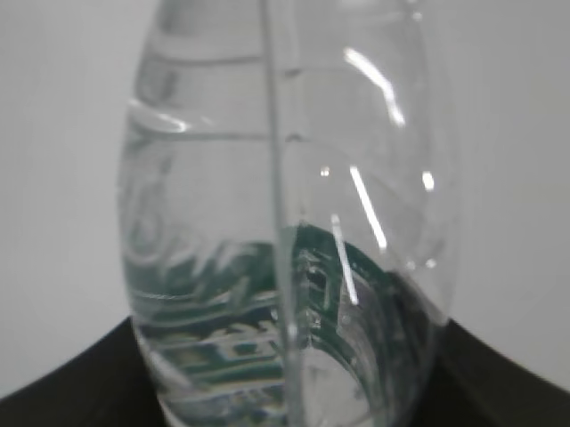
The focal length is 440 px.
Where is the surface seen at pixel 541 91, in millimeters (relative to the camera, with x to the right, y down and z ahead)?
(163, -68, 282)

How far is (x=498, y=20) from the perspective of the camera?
28.4cm

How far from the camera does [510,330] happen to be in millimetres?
283

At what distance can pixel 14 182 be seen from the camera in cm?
31.4

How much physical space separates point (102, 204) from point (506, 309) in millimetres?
284

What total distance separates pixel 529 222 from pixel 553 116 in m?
0.070

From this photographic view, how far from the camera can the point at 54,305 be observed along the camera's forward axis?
31.7 centimetres

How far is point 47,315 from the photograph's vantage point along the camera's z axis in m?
0.317

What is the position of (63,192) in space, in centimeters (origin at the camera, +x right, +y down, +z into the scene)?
(-16.1, -0.3, 31.7)

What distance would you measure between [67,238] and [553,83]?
1.138 ft

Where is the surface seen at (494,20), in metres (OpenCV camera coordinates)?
(0.134, -0.114, 0.284)

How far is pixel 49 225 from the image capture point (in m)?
0.317

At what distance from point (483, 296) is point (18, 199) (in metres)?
0.325

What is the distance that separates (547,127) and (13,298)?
0.382m

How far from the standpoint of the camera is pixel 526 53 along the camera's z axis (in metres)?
0.283

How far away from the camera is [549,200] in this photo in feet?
0.927

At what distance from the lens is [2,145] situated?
313 mm

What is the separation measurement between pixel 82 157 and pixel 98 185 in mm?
24
